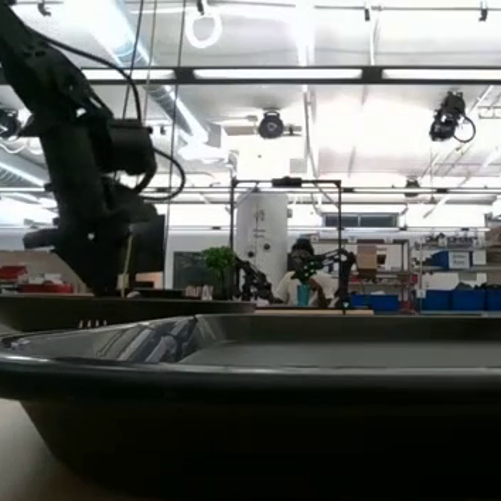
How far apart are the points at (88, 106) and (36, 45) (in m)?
0.079
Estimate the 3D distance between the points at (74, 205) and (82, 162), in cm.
5.4
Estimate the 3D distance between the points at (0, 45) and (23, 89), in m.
0.048
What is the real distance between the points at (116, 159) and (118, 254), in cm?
12.4
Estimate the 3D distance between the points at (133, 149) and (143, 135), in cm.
2.7
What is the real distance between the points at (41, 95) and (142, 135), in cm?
12.3
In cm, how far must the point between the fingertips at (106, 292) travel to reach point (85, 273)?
3.4
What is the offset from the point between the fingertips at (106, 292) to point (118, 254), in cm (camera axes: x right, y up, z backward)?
1.8, 4.8, 0.7
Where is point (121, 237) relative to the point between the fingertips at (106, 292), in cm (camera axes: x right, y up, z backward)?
2.2, 6.9, 0.9
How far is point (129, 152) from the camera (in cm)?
60.3
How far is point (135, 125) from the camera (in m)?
0.630
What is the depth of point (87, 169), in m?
0.553
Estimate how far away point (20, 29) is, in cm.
51.1
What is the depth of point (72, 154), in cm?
54.4
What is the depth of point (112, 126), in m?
0.596
